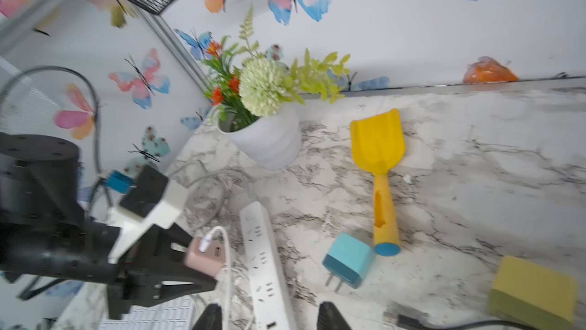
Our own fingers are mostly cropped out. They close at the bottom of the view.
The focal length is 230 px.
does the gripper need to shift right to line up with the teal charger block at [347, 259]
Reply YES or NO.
YES.

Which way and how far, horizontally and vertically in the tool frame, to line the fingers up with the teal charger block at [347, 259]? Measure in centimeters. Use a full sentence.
To line the gripper up with the teal charger block at [347, 259] in its own frame, it should move 9.3 cm to the right and 9.7 cm down.

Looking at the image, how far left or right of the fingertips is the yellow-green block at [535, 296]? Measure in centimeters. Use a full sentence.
Lining my fingers up with the yellow-green block at [535, 296] takes a sideways move of 20.5 cm to the right.

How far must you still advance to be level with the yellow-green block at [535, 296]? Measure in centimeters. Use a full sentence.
Depth-wise, along the approach, the yellow-green block at [535, 296] lies in front of the fingers by 6.0 cm.

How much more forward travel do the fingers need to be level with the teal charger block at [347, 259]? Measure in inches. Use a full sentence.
Measured along the approach axis, the fingertips are short of the teal charger block at [347, 259] by 5.3 in.

